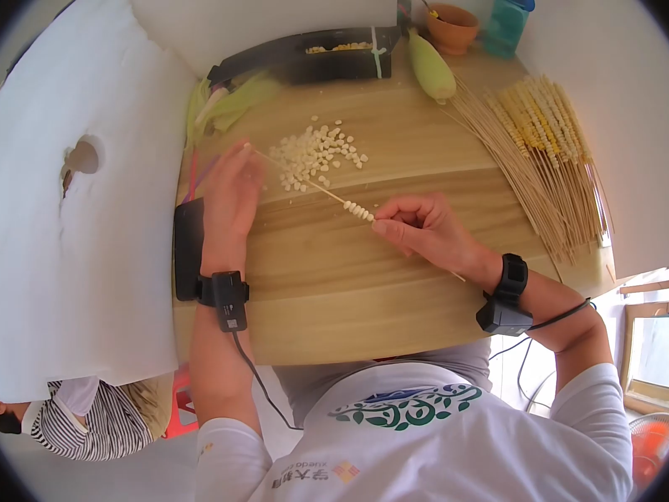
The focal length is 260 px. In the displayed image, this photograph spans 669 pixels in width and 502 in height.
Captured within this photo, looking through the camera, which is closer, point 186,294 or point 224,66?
point 186,294

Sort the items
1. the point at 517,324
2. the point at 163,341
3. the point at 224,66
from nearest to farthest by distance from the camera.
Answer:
the point at 517,324
the point at 163,341
the point at 224,66

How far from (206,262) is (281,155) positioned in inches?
7.53

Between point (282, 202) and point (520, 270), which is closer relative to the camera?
point (520, 270)

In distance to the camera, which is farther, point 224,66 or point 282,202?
point 224,66

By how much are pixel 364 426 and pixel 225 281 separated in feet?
0.713

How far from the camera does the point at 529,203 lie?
0.294 metres

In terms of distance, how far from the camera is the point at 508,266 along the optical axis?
23.6 centimetres

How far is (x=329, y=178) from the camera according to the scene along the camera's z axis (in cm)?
35.2

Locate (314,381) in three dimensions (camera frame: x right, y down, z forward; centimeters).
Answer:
(-4.1, 26.8, 48.0)

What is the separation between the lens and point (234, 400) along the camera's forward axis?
0.272m

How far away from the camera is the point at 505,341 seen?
3.073 feet

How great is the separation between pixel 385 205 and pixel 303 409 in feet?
1.381

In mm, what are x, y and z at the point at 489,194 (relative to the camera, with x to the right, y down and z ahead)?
(221, -80, 312)

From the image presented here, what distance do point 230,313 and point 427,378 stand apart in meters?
0.315

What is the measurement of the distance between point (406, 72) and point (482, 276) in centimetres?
36.6

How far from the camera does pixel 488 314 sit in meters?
0.232

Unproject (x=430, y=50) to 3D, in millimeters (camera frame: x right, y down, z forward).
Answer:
(164, -341, 314)

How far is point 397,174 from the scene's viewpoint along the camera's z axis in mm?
337

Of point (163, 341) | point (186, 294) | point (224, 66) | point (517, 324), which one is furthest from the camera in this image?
point (224, 66)

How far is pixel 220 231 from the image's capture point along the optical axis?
291 mm

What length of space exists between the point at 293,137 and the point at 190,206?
0.206 meters

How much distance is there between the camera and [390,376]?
0.386m
